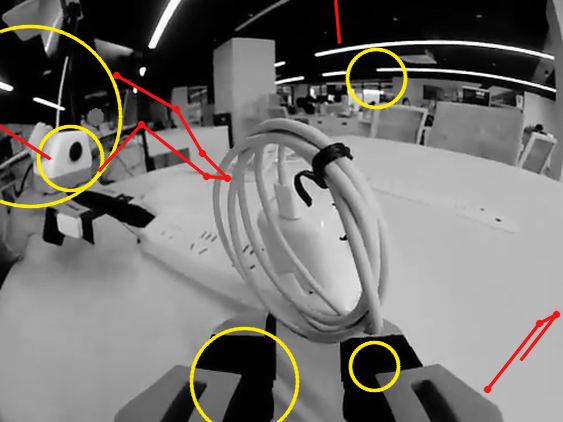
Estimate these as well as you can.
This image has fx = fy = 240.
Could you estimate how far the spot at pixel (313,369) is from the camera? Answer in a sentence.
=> The camera depth at the spot at pixel (313,369) is 0.11 m.
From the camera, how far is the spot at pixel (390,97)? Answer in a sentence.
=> From where the picture was taken, the spot at pixel (390,97) is about 4.43 m away.
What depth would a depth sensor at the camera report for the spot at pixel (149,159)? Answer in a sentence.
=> In camera coordinates, the spot at pixel (149,159) has a depth of 1.59 m.
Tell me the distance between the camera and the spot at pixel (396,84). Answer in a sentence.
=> The distance from the camera to the spot at pixel (396,84) comes out to 4.27 m.
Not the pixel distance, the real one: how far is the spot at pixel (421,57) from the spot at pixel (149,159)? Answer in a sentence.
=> The straight-line distance between the spot at pixel (421,57) and the spot at pixel (149,159) is 4.89 m.
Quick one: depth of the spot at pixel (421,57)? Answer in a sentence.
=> The spot at pixel (421,57) has a depth from the camera of 3.45 m.
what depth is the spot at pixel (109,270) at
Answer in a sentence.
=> From the viewpoint of this photo, the spot at pixel (109,270) is 0.20 m away.
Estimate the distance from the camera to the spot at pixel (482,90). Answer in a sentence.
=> The spot at pixel (482,90) has a depth from the camera of 2.67 m.
